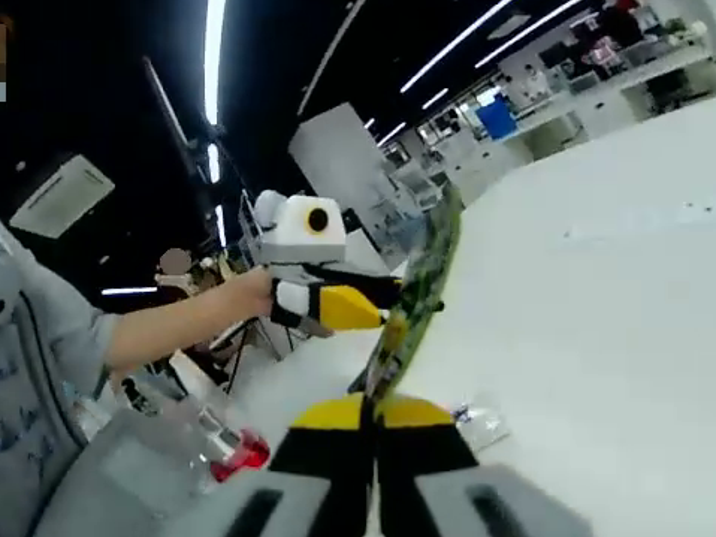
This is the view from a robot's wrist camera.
1. Give me the depth of the spot at pixel (239, 102). Report lengths in meters.
3.17
2. Is the spot at pixel (319, 151) at less than 2 metres from the camera?
No
3. Let me know the depth of the spot at pixel (510, 44). Report lengths in meters.
3.89
4. Which is nearest the camera out of the spot at pixel (429, 124) and the spot at pixel (613, 78)?
spot at pixel (613, 78)
5. Depth of the spot at pixel (440, 335) from the viewer? Report lengths in meters.
0.39
6. what is distance of the spot at pixel (516, 96) to the camera
Report lengths in meters.
4.25
